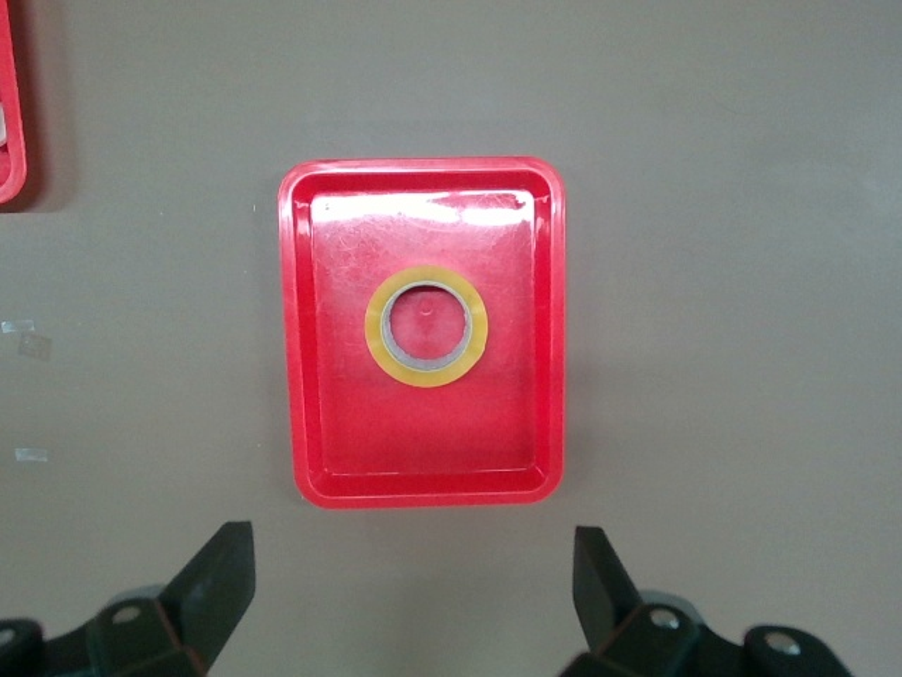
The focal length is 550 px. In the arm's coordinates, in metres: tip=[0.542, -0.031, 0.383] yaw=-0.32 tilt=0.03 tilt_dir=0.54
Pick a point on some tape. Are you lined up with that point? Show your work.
Tape: at (412, 370)
Going straight down, the gripper lands at: (433, 370)
Gap right in the image ≈ -0.019 m
Gap up in the image ≈ 0.001 m
Image right, in the arm's axes = (cos(yaw), sin(yaw)) = (cos(-0.32), sin(-0.32)) = (0.949, -0.315)
Image up, in the arm's axes = (-sin(yaw), cos(yaw)) = (0.315, 0.949)
Move = gap right × image right + gap up × image up = -0.019 × (0.949, -0.315) + 0.001 × (0.315, 0.949) = (-0.018, 0.007) m
New position = tip + move = (0.542, -0.031) + (-0.018, 0.007) = (0.524, -0.024) m
Distance to move = √((-0.018)² + 0.007²) = 0.019 m
Lined up (within 0.02 m)? 0.019 < 0.02, so yes
